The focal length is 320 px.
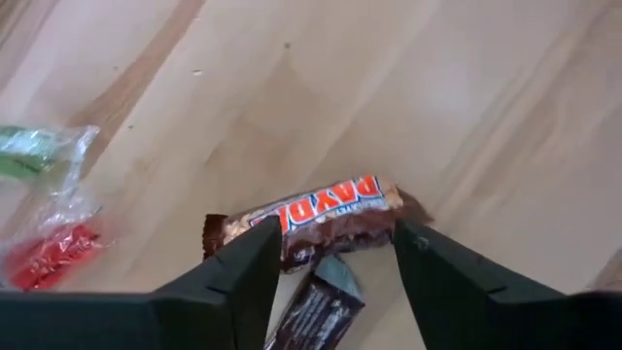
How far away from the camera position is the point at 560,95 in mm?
143

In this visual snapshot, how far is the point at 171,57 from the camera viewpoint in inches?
5.88

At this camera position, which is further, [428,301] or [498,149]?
[498,149]

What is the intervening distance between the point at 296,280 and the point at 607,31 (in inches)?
7.18

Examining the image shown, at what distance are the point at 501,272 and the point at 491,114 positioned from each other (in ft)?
0.332

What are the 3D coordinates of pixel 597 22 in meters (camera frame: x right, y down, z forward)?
(0.128, -0.070, 0.140)

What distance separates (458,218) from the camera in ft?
0.488

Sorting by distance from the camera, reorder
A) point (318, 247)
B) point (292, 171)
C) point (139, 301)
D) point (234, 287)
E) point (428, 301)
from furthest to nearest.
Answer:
point (292, 171), point (318, 247), point (428, 301), point (234, 287), point (139, 301)

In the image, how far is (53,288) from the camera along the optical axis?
159 mm

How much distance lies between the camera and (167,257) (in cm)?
15.6

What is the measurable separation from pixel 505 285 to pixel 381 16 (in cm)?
12.6

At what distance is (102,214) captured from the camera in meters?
0.156

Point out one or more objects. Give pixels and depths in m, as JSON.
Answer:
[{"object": "PayDay bar", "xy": [316, 219], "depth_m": 0.129}, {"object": "darker wrapped candy", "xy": [316, 310], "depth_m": 0.149}]

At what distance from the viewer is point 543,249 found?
0.485 feet

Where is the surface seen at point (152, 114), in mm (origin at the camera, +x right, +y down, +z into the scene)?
(-78, -31, 152)

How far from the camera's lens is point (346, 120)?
14.8 cm

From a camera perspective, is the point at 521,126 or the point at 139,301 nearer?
the point at 139,301

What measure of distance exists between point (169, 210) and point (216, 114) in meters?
0.053
